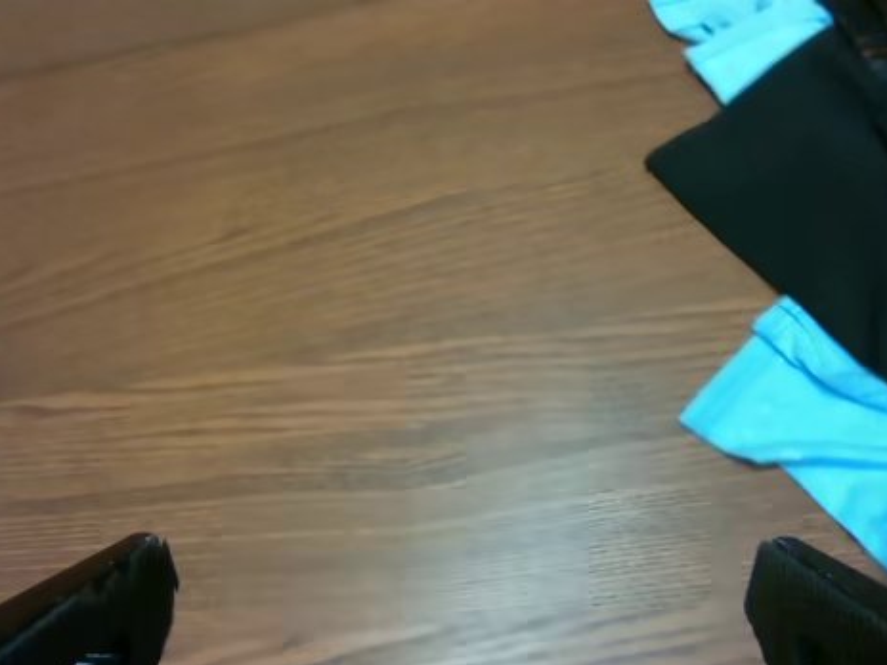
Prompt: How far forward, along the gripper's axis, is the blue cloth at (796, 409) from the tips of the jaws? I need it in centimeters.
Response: 21.4

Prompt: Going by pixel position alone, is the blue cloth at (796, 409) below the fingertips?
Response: no

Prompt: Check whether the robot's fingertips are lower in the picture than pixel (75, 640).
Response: no

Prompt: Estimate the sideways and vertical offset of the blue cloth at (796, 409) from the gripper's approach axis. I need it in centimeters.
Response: 17.7 right, 9.9 down

